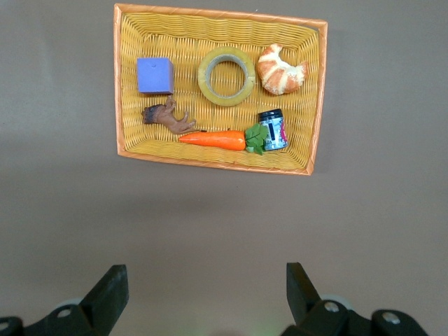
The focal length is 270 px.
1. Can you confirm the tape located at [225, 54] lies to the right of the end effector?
Yes.
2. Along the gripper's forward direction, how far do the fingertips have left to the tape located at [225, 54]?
Around 0.379 meters forward.
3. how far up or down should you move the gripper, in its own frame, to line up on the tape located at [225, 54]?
It's 0.236 meters up in the gripper's frame.
